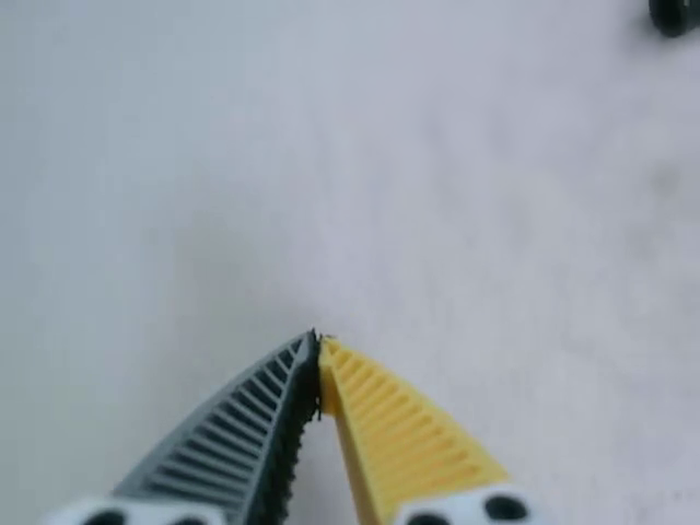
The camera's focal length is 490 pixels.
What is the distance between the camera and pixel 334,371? 11.8 cm
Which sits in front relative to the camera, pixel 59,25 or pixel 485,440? pixel 485,440
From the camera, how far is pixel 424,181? 19.5 cm
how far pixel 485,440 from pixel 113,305 17.6 cm
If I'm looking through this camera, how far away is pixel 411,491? 8.3 cm
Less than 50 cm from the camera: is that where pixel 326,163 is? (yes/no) yes
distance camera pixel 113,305 23.2 cm
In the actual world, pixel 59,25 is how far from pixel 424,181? 29.3 cm
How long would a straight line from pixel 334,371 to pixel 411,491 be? 4.0 cm
